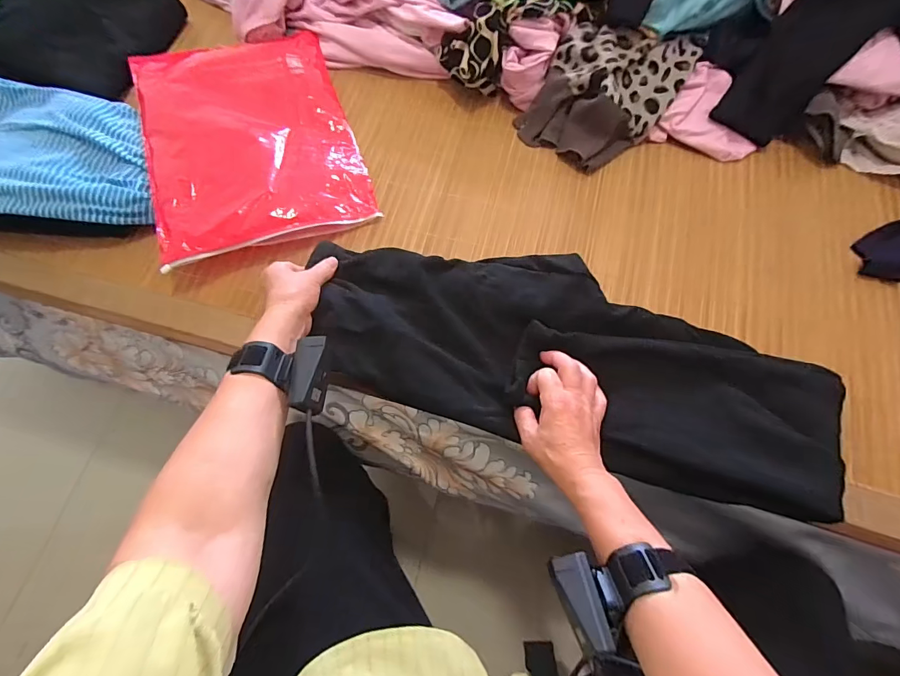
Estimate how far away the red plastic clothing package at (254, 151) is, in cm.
62.1
